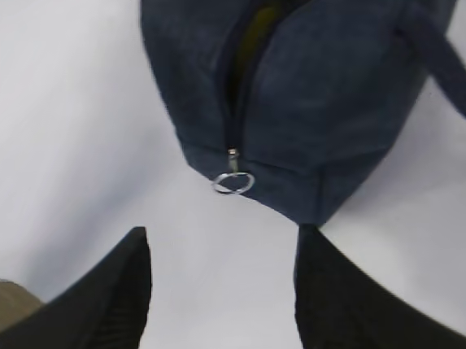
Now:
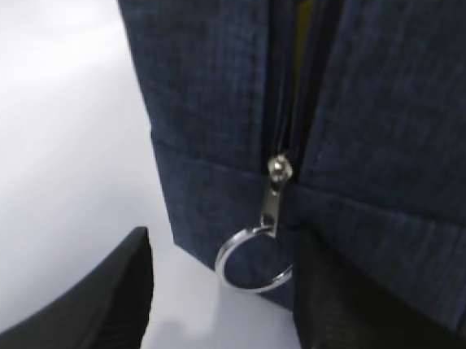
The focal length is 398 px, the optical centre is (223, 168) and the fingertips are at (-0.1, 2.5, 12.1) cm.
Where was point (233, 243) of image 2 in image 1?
[221, 175]
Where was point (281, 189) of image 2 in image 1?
[235, 159]
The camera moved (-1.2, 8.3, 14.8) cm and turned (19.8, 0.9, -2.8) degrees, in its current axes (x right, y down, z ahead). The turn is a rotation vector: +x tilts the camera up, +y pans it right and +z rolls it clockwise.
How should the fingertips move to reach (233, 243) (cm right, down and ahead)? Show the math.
Same point in image 1: (221, 175)
Lens distortion: small
Corrected for the turn = (221, 175) rotated by (-19.8, -0.9, 2.8) degrees = (210, 319)
Disparity in y = 319 - 243 = 76 px
Pixels from centre = 319 - 168 = 151 px
Depth = (focal length · move down - pixels from centre · move ahead) / disparity = (398 · 8.3 - 151 · 14.8) / 76 = (3303.4 - 2234.8) / 76 = 1068.6 / 76 = 14.1 cm
Right of the camera = (x - centre x) · depth / focal length = (233 - 223) · 14.1 / 398 = 0.4 cm
Down from the camera = (y - centre y) · depth / focal length = (243 - 168) · 14.1 / 398 = 2.7 cm
Offset = (right, down, depth) - fingertips = (0.4, 2.7, 14.1) - (-0.1, 2.5, 12.1) = (0.5, 0.2, 2.0) cm
If I closed now, would that point be between the fingertips? no
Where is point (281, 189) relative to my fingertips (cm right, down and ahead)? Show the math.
Same point in image 1: (235, 159)
Lens distortion: small
Corrected for the turn = (235, 159) rotated by (-19.8, -0.9, 2.8) degrees = (226, 302)
Disparity in y = 302 - 189 = 113 px
Pixels from centre = 302 - 168 = 134 px
Depth = (focal length · move down - pixels from centre · move ahead) / disparity = (398 · 8.3 - 134 · 14.8) / 113 = (3303.4 - 1983.2) / 113 = 1320.2 / 113 = 11.7 cm
Right of the camera = (x - centre x) · depth / focal length = (281 - 223) · 11.7 / 398 = 1.7 cm
Down from the camera = (y - centre y) · depth / focal length = (189 - 168) · 11.7 / 398 = 0.6 cm
Offset = (right, down, depth) - fingertips = (1.7, 0.6, 11.7) - (-0.1, 2.5, 12.1) = (1.8, -1.9, -0.4) cm
If I closed now, would that point be between the fingertips? no
